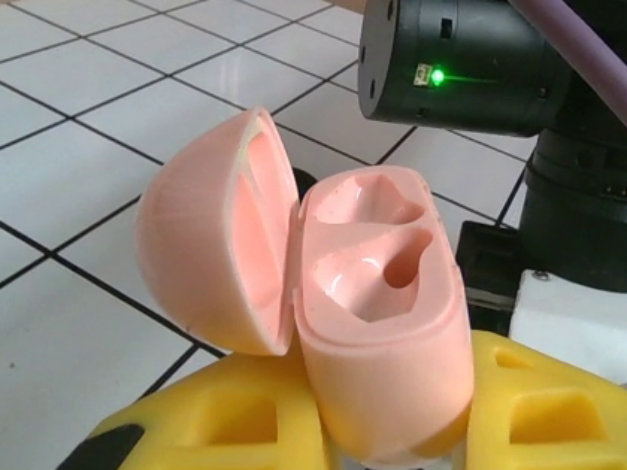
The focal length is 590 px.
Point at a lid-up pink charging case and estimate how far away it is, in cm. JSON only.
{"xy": [241, 264], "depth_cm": 6.3}
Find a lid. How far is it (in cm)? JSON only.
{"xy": [221, 206], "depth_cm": 6.3}
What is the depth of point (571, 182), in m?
0.21
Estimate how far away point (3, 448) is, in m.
0.23
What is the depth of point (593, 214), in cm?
20.2
